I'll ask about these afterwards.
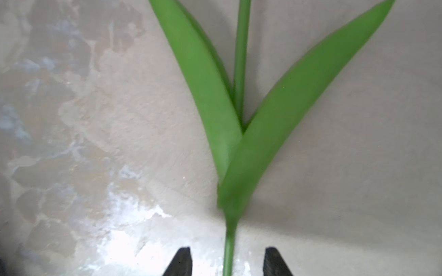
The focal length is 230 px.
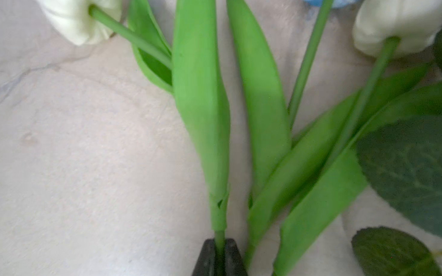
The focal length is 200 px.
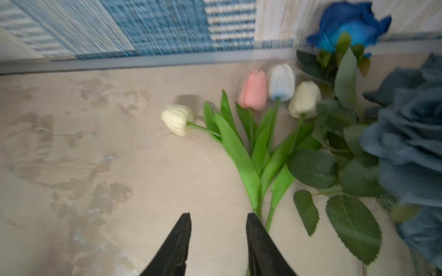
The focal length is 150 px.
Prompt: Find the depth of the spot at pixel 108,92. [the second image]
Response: 4.3 inches

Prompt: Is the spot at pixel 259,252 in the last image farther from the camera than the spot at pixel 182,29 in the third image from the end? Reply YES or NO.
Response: NO

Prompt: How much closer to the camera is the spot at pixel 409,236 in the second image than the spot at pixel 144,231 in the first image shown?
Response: 2.0 inches

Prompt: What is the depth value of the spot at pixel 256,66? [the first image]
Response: 4.2 inches

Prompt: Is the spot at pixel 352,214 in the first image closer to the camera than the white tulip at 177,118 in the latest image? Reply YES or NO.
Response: YES

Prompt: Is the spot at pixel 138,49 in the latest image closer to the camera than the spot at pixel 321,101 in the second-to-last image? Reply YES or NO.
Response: NO

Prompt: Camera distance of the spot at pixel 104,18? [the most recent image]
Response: 9.1 inches

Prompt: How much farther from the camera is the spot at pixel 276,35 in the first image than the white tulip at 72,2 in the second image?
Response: 0.8 inches

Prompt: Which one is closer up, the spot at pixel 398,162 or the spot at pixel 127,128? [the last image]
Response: The spot at pixel 398,162

